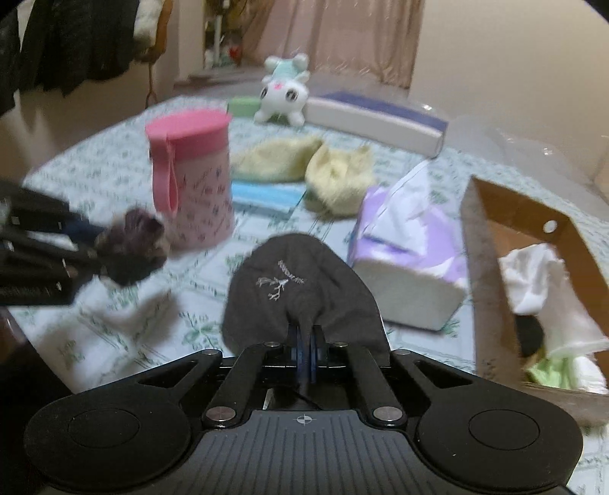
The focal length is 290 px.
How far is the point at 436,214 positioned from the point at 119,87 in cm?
173.1

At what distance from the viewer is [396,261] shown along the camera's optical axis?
0.643 ft

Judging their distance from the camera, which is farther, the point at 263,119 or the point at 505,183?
the point at 263,119

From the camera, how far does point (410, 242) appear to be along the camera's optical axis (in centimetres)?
20.5

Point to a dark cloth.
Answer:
(297,289)

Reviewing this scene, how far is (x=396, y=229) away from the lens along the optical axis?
21.2 cm

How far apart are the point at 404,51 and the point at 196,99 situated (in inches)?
60.54

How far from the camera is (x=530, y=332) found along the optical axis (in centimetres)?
20.2

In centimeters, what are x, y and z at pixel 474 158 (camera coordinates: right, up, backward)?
(44.9, 27.4, -61.6)

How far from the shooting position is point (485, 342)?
0.205 metres

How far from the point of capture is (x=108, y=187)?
0.375 m

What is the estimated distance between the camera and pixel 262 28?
1683 mm

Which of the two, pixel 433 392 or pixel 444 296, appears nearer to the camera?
pixel 433 392

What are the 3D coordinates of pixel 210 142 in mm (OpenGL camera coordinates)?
(-85, 109, -232)

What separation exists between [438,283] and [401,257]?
3.6 cm

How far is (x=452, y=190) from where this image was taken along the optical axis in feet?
1.462

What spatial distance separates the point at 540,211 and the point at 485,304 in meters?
0.267

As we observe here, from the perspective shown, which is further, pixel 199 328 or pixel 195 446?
pixel 199 328
